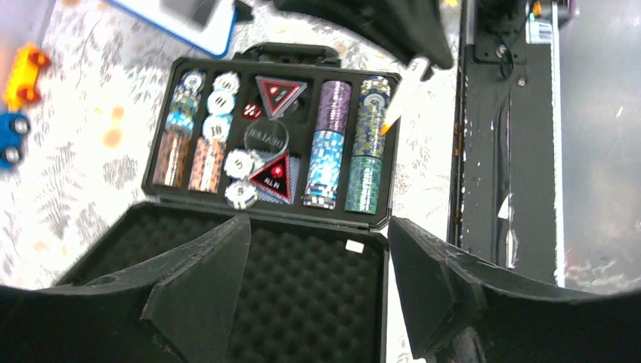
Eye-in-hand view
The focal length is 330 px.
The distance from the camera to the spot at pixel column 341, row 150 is 16.2 in.
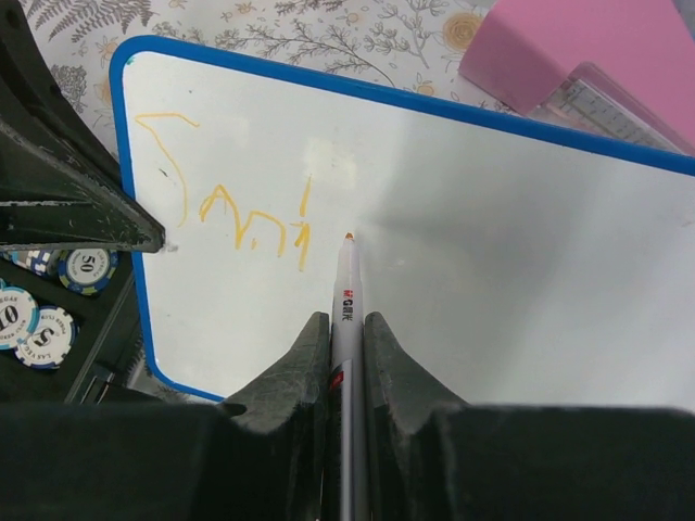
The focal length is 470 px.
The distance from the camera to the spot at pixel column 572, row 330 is 8.3 in.
